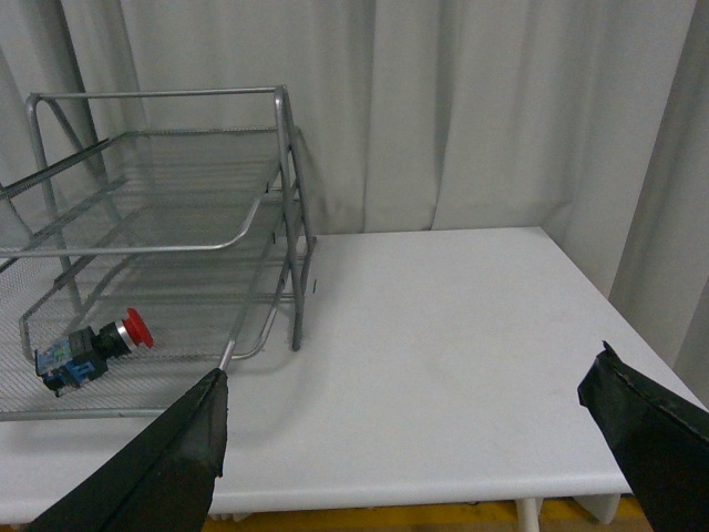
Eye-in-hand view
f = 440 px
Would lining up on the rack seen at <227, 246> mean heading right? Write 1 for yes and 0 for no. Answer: 0
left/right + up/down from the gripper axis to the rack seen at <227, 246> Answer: Left by 4.7 inches, down by 4.1 inches
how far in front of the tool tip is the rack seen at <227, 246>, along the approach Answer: About 10.5 inches
